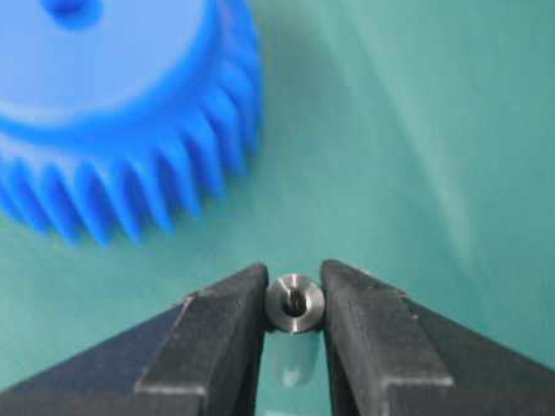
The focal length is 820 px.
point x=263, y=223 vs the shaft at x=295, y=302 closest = the shaft at x=295, y=302
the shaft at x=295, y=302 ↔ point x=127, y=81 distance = 81 mm
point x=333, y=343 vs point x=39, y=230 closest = point x=333, y=343
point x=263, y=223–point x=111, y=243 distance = 41 mm
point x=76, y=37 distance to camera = 203 mm
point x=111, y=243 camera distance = 221 mm
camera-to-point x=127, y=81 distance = 198 mm
